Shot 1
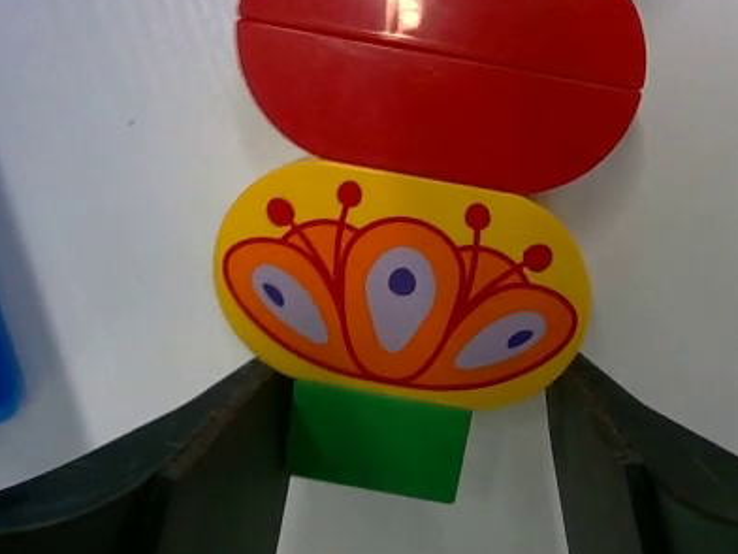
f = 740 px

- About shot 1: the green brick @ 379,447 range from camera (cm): 13
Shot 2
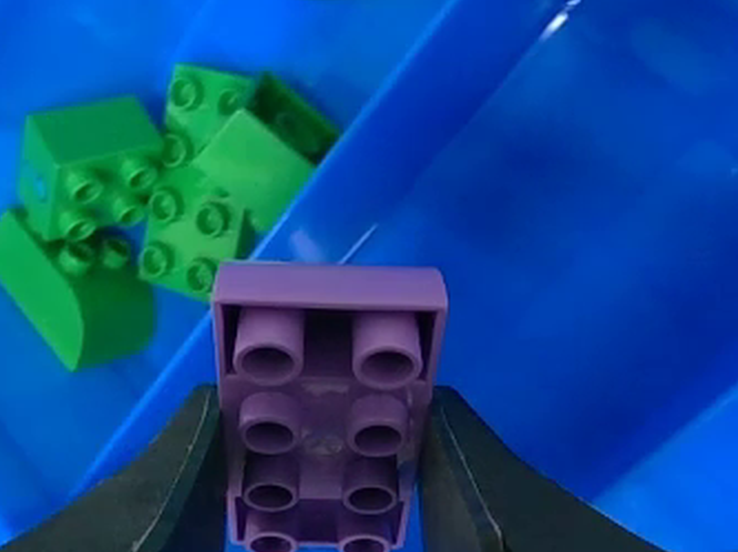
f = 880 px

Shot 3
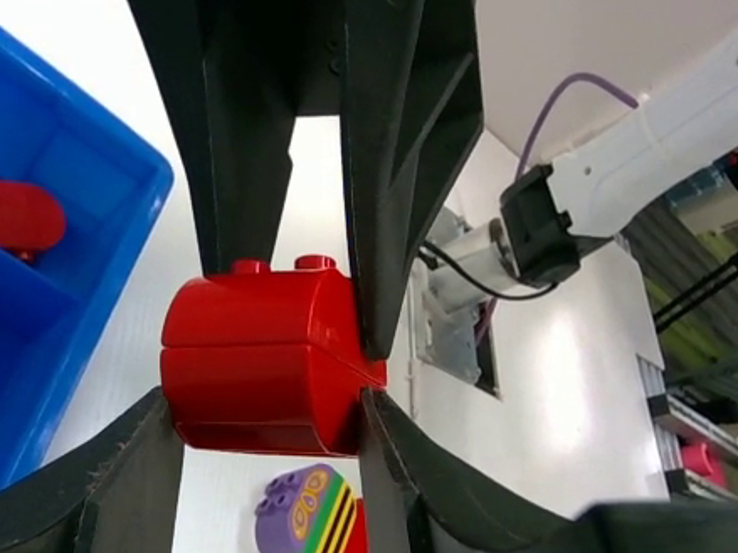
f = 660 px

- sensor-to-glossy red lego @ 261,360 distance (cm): 12
